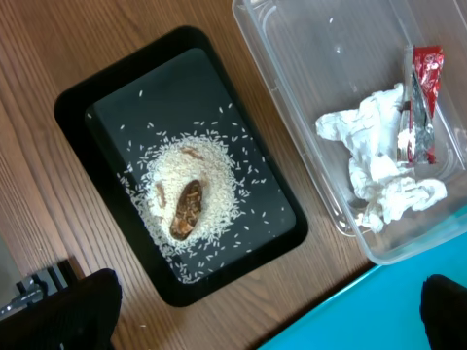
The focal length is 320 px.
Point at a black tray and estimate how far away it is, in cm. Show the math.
Pixel: (172, 71)
Opposite edges: (121, 61), (240, 275)
Span in pixels = √((240 − 121)² + (275 − 61)²) = 245 px
Real span ≈ 28.1 cm
Distance from the camera = focal length × real span ÷ span in pixels = 320 × 28.1 ÷ 245 = 36.7 cm
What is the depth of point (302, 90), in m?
0.378
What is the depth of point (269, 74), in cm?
37.3
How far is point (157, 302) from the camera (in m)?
0.391
